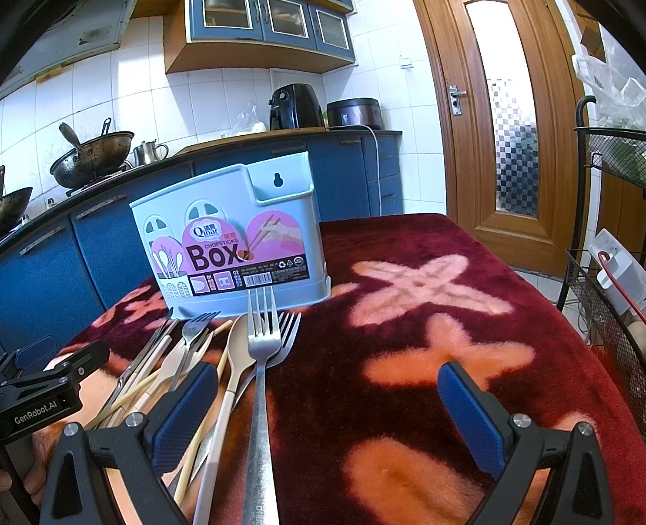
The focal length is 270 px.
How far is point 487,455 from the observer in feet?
0.181

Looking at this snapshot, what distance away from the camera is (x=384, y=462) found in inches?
3.64

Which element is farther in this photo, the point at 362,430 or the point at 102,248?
the point at 102,248

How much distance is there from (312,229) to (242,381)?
139 mm

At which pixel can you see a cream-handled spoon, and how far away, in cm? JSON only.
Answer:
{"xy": [235, 369], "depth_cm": 16.0}

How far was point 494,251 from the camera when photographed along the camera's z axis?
1321mm

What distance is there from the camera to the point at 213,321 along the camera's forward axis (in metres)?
0.243

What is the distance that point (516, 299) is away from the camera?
18.7cm

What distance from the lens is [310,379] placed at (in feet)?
0.501

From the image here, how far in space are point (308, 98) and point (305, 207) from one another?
119.2 cm

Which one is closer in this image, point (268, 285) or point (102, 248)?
point (268, 285)

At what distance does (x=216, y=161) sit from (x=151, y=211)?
587 millimetres

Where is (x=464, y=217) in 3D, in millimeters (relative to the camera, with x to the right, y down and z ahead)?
(825, -279, 1397)

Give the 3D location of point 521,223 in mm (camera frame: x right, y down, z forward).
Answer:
(1087, -245, 1165)

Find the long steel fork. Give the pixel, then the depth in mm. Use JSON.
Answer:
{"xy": [261, 403], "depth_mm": 138}

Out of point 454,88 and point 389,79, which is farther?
point 389,79

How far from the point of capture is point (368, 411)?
4.82 inches

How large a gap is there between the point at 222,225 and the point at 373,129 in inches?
54.96

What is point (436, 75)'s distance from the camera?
1.128 metres
